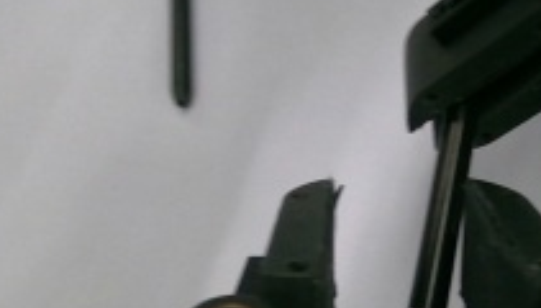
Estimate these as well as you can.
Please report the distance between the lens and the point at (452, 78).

Its depth is about 0.112 meters.

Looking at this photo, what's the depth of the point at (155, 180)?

I'd estimate 0.204 meters.

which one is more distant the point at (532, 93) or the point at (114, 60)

The point at (114, 60).

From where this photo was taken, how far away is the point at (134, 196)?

About 0.202 meters.

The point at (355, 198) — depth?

The camera is 0.200 meters from the point at (355, 198).

